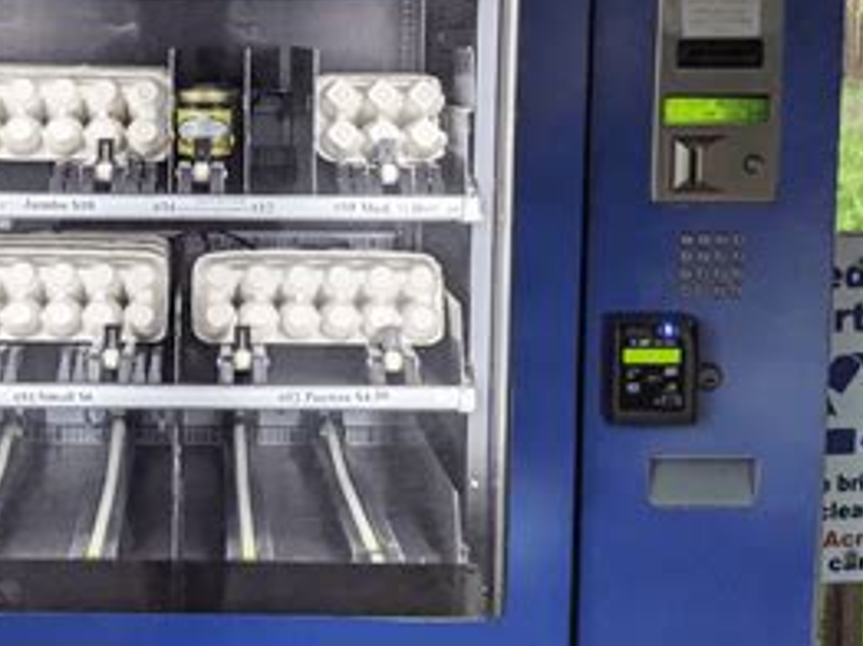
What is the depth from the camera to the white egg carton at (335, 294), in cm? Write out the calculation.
Opposite edges: (190, 297), (449, 300)
Physical span across the view ~ 38.7 cm
Span in the image = sqrt((449 - 190)**2 + (300 - 297)**2) = 259 px
Focal length ~ 1620 px
Depth = focal length * physical span / span in the image = 1620 * 38.7 / 259 = 242.1 cm
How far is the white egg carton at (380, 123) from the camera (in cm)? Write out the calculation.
Opposite edges: (313, 122), (445, 122)
Physical span across the view ~ 19.8 cm
Span in the image = 445 - 313 = 132 px
Depth = focal length * physical span / span in the image = 1620 * 19.8 / 132 = 243.0 cm
